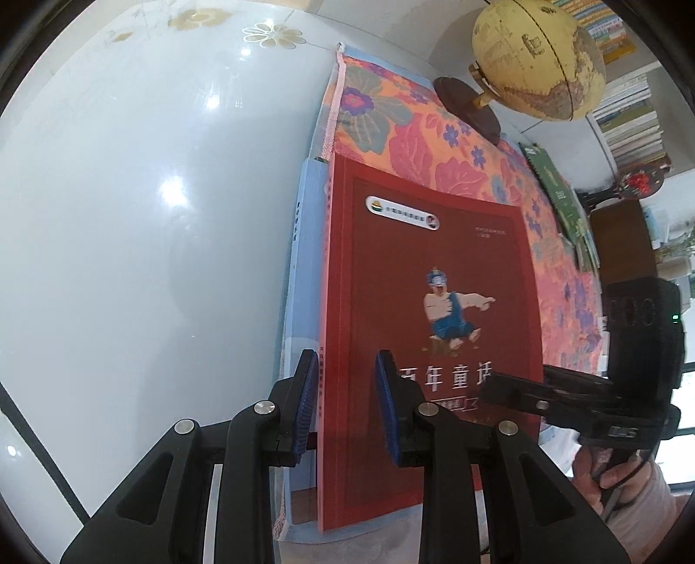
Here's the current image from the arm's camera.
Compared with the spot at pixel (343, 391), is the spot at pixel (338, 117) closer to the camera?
no

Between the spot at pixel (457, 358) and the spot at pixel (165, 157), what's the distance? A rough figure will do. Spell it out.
two hundred thirty-five millimetres

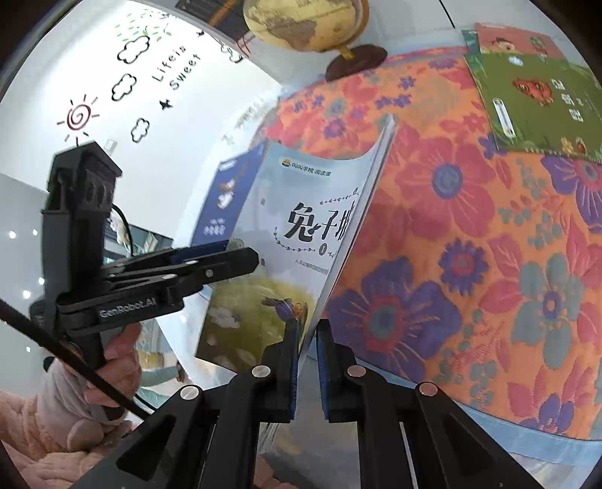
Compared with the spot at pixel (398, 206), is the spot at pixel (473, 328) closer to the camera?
yes

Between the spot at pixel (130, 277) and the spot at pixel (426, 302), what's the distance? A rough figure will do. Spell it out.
two hundred seven millimetres

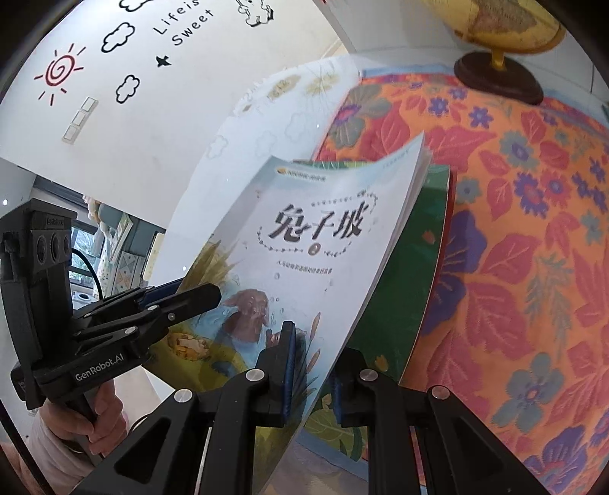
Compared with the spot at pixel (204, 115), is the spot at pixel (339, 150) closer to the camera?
yes

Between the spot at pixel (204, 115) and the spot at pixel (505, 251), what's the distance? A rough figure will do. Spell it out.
one thousand four hundred forty millimetres

